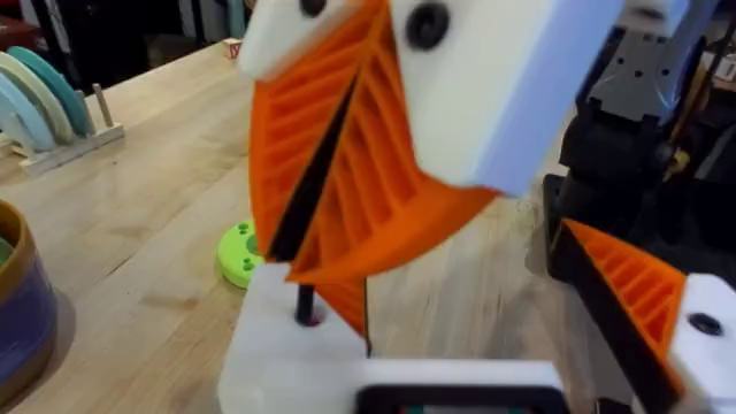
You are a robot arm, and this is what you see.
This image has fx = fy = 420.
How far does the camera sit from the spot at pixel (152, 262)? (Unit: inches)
15.3 in
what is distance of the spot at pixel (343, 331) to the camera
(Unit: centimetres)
10.3 cm
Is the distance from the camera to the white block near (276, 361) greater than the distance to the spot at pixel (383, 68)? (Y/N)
N
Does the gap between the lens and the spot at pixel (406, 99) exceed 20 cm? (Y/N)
N
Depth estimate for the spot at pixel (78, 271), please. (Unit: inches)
14.6 in
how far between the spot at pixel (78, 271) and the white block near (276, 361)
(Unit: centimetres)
36.5 cm
